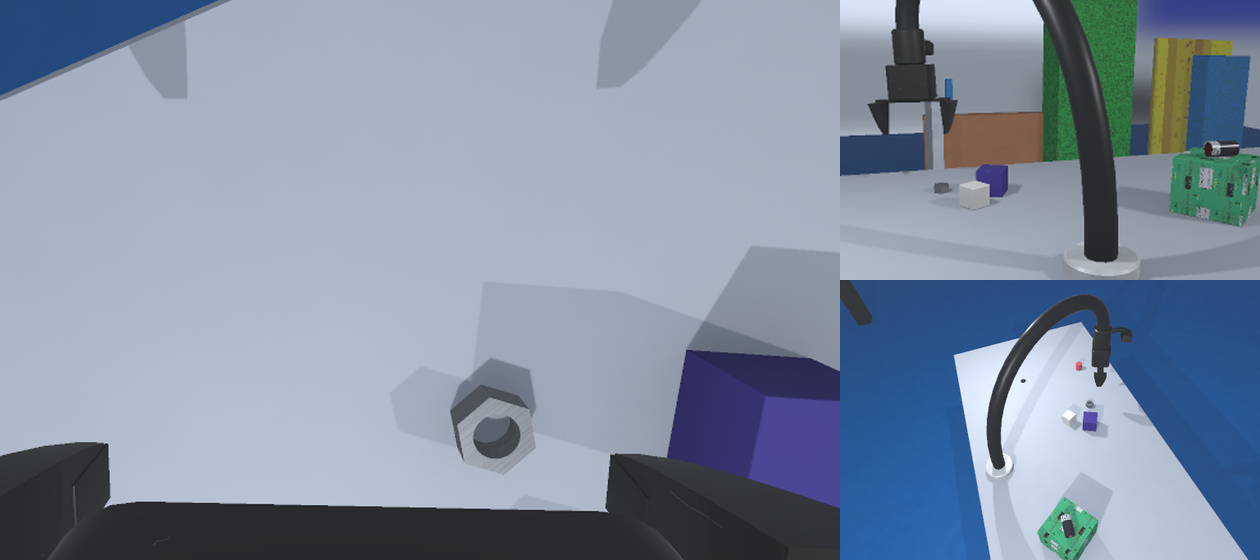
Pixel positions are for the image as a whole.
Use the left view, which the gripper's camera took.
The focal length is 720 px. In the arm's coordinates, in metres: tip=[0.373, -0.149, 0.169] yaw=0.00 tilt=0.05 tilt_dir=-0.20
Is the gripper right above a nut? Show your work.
Nut: pixel (501, 447)
Where the gripper would land: (340, 343)
Offset right in the image ≈ 0.059 m
Offset up in the image ≈ -0.036 m
Image right, in the arm's axes = (cos(yaw), sin(yaw)) = (cos(0.00), sin(0.00)) = (1.000, 0.000)
Image up, in the arm's axes = (-sin(yaw), cos(yaw)) = (0.000, 1.000)
Move = offset right × image right + offset up × image up = 0.059 × (1.000, 0.000) + (-0.036) × (0.000, 1.000) = (0.059, -0.036) m
New position = tip + move = (0.373, -0.149) + (0.059, -0.036) = (0.432, -0.185) m
Length of the move = √(0.059² + (-0.036)²) = 0.069 m
Lined up (within 0.02 m)? 0.069 ≥ 0.02, so no
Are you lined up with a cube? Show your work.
Cube: pixel (760, 420)
Where the gripper would land: (340, 343)
Offset right in the image ≈ 0.126 m
Offset up in the image ≈ -0.010 m
Image right, in the arm's axes = (cos(yaw), sin(yaw)) = (cos(0.00), sin(0.00)) = (1.000, 0.000)
Image up, in the arm's axes = (-sin(yaw), cos(yaw)) = (0.000, 1.000)
Move = offset right × image right + offset up × image up = 0.126 × (1.000, 0.000) + (-0.010) × (0.000, 1.000) = (0.126, -0.010) m
New position = tip + move = (0.373, -0.149) + (0.126, -0.010) = (0.499, -0.159) m
Length of the move = √(0.126² + (-0.010)²) = 0.126 m
Lined up (within 0.02 m)? 0.126 ≥ 0.02, so no
